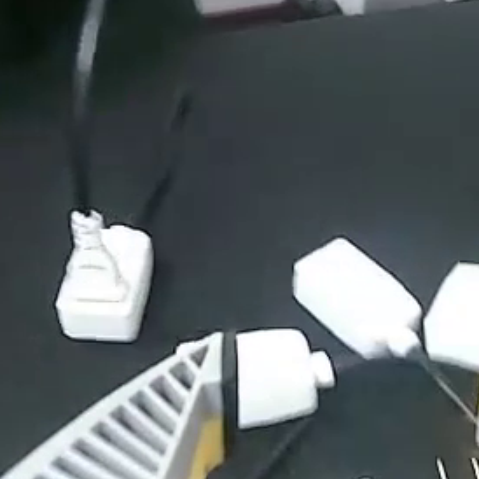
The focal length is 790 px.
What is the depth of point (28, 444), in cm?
28.5
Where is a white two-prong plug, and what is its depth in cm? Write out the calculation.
Position in the image: (107, 280)
Edge pixels: (95, 340), (114, 226)
Apparent span = √((114 - 95)² + (340 - 226)²) = 116 px
Actual span ≈ 4.9 cm
Distance = focal length · actual span / apparent span = 790 · 4.9 / 116 = 33.4 cm
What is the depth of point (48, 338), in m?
0.32
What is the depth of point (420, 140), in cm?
40.6
